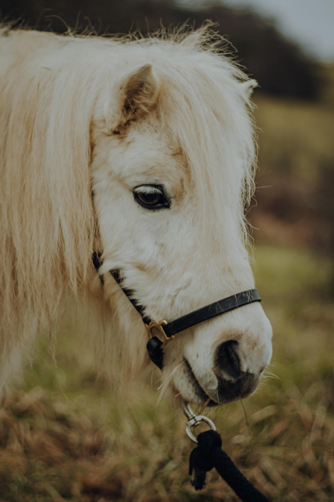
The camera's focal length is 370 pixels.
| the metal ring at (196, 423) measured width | 3 cm |
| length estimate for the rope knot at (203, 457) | 7 cm |
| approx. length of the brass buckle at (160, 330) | 4 cm |
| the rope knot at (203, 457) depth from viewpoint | 42 cm |
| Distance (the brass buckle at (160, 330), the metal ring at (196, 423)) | 11 cm |
